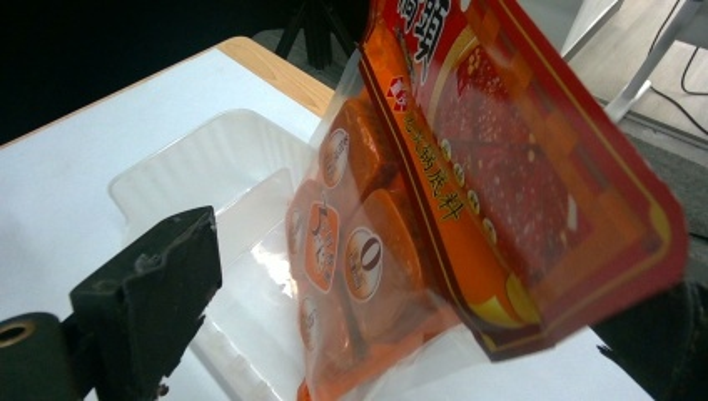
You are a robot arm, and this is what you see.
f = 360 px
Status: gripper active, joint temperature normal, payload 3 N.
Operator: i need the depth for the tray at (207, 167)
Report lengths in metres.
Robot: 0.322 m
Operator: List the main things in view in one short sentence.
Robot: A red and orange food packet, a clear plastic tray, a table and dark gripper fingers are in view.
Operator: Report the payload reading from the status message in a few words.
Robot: The payload is 3 N.
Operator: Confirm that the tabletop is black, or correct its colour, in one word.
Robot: White
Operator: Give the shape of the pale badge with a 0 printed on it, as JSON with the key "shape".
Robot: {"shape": "oval"}
